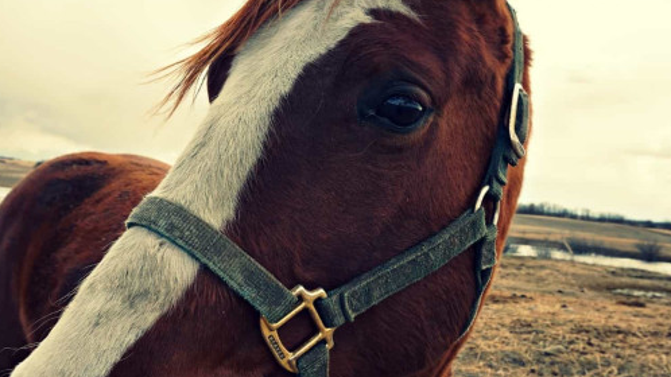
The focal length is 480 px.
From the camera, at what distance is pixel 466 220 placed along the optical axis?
1458 mm

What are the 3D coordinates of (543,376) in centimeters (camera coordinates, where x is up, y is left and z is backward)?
(-236, -260, -621)

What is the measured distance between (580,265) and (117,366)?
21.7m

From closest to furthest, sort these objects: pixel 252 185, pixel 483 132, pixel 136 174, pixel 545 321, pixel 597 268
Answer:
pixel 252 185 < pixel 483 132 < pixel 136 174 < pixel 545 321 < pixel 597 268

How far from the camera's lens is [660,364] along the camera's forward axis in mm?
6488

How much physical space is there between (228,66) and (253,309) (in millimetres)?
772

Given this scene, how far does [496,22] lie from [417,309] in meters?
0.94

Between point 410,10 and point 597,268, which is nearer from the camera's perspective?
point 410,10

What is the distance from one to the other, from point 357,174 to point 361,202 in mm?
77

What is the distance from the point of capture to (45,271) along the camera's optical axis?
116 inches

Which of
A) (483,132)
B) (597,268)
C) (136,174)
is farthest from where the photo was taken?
(597,268)

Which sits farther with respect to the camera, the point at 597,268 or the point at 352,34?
the point at 597,268

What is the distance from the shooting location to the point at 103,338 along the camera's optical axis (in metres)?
1.03

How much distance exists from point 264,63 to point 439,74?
0.49 metres

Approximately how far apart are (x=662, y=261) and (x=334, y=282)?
3315cm

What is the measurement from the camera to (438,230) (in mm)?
1421

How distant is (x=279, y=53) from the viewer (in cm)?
134

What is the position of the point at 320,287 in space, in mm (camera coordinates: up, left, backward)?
(-262, 42, -1273)

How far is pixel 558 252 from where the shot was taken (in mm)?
31187

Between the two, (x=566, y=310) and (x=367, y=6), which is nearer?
(x=367, y=6)

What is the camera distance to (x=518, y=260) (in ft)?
66.3

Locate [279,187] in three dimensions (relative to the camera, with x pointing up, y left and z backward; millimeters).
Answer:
(2, 146, -1248)

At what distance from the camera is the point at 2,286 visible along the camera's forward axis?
3219mm
